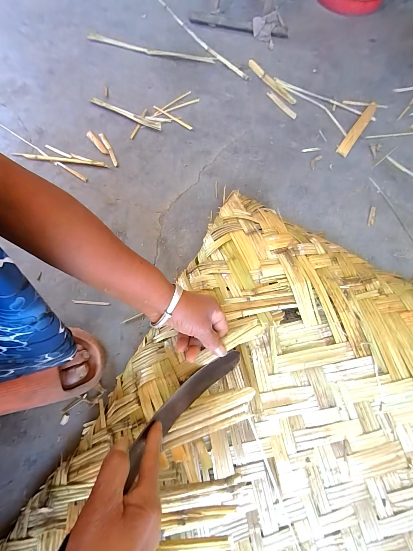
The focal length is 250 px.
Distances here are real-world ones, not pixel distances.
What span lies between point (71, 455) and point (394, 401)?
470 millimetres

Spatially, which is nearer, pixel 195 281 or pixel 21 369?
pixel 21 369

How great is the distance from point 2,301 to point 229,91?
30.33 inches

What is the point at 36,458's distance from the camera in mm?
342

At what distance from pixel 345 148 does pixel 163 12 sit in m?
0.87

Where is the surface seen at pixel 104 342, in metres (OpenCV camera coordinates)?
(-0.168, 0.111, 0.408)

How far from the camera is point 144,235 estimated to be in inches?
19.47

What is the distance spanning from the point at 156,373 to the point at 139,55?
0.92 metres

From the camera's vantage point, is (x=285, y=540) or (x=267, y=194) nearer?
(x=285, y=540)

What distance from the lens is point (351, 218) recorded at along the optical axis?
0.52 metres

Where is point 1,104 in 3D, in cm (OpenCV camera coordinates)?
(-53.9, -44.9, 64.7)

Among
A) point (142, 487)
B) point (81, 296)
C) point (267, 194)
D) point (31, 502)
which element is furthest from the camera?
point (267, 194)

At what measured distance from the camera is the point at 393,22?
0.85m

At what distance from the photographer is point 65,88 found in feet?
2.23

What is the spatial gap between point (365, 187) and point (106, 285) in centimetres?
58.7

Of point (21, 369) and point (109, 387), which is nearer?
point (21, 369)

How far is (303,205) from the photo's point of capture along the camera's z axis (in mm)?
524

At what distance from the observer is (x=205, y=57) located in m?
0.74

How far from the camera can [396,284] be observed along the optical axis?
1.449ft

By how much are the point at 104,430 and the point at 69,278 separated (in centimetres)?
26.2

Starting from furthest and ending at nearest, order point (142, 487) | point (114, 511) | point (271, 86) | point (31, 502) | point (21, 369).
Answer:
point (271, 86)
point (31, 502)
point (21, 369)
point (142, 487)
point (114, 511)

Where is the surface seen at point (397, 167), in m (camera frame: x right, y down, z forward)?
(0.449, -0.253, 0.580)

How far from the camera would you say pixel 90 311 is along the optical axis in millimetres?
426
